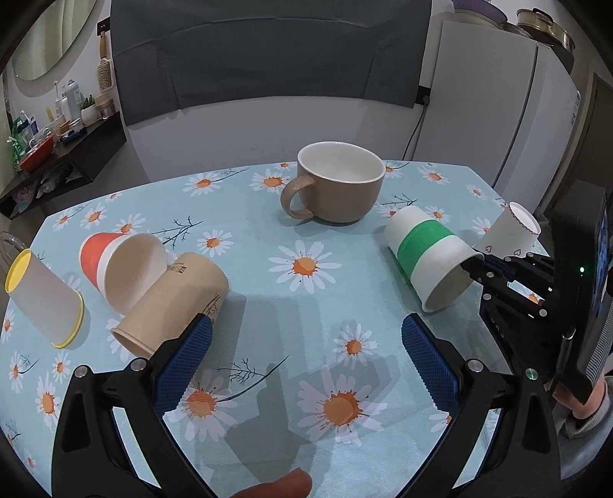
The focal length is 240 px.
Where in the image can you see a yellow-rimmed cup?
(44, 299)

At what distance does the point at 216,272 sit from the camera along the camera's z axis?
0.553ft

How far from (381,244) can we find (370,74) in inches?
30.72

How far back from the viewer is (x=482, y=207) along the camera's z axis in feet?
1.121

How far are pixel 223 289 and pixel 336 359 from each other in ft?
0.341

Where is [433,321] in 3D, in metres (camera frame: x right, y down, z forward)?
(0.121, 0.068, 0.193)

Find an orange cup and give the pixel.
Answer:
(123, 264)

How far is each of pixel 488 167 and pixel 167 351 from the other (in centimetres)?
91.0

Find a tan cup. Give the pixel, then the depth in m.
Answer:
[176, 303], 0.131 m

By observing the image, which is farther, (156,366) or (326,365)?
(326,365)

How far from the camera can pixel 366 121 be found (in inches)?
32.74

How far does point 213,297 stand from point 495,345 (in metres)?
0.273

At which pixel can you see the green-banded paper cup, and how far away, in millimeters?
(425, 256), 178 millimeters

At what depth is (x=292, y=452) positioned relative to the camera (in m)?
0.118

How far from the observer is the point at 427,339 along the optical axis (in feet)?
0.276

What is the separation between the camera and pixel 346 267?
0.231 m

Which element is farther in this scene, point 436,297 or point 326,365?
point 436,297

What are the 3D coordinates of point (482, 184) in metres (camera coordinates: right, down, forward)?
(0.397, -0.145, 0.408)

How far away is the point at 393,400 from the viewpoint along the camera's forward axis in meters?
0.146

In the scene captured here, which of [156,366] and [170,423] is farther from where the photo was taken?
[170,423]

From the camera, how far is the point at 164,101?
1.930ft
